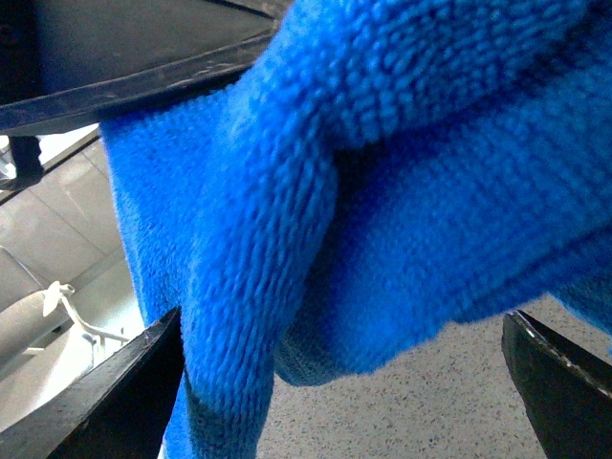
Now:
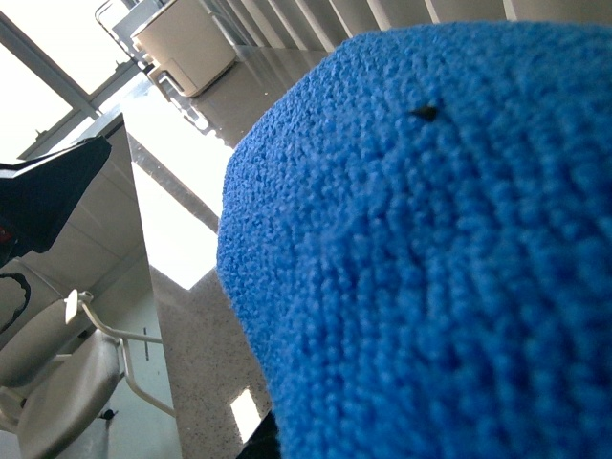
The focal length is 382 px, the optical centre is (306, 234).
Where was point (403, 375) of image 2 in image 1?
on the gripper
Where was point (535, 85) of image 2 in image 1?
out of view
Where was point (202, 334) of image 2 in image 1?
hidden
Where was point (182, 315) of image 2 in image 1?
hidden
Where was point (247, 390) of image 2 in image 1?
hidden
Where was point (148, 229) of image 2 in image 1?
hidden
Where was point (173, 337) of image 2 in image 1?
hidden
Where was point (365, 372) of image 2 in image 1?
on the gripper
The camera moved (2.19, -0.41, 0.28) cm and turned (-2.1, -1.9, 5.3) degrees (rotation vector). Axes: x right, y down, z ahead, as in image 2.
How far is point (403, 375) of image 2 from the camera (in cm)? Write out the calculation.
Match in image 1: it moves with the camera, so can't triangulate
Estimated depth ≈ 4.7 cm
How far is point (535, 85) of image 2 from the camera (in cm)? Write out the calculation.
Match in image 1: out of view, so can't triangulate
Estimated depth ≈ 5.3 cm
